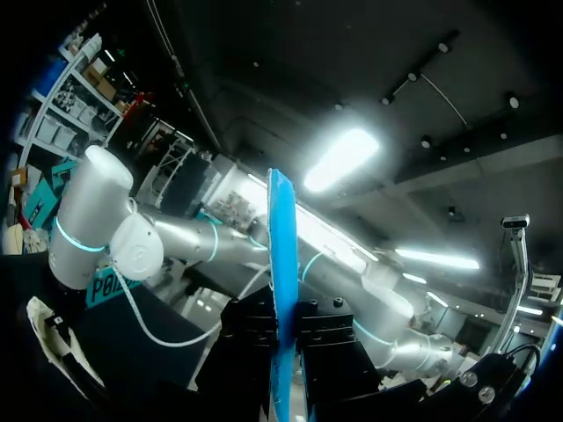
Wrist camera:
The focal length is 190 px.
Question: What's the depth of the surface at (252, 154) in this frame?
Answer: 551.5 cm

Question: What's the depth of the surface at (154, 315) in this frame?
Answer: 51.3 cm

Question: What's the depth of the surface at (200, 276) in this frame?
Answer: 123.1 cm

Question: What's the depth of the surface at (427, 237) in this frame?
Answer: 364.4 cm

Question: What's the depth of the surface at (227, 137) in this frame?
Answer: 511.4 cm

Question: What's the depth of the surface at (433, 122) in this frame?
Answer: 146.6 cm

